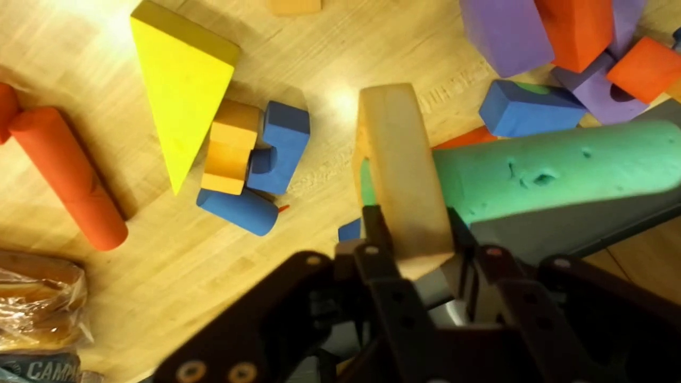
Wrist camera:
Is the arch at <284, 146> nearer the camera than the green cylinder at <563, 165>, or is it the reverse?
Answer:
green cylinder
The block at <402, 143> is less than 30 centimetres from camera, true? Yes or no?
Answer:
yes
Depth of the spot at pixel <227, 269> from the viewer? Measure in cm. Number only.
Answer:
50.2
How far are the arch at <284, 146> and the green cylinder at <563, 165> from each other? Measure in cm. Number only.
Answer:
21.8
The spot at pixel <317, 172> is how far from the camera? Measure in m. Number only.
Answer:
0.405
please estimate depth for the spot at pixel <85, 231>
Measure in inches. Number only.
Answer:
15.0
